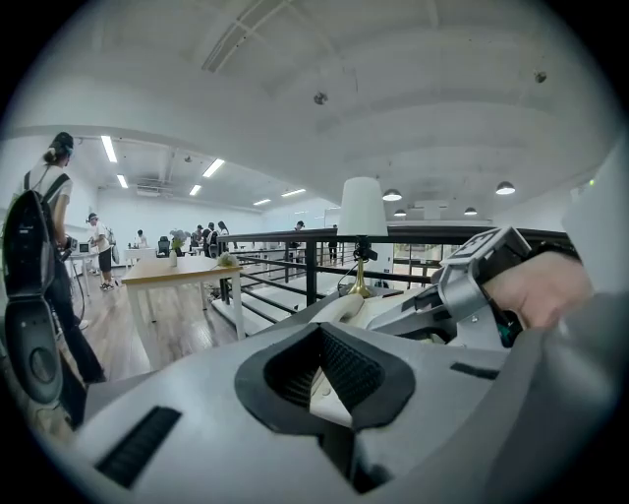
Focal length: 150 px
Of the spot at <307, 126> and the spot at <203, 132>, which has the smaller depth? the spot at <203, 132>
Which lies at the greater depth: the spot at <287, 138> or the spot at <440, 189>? the spot at <440, 189>
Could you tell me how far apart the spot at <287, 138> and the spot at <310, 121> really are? 0.86 metres
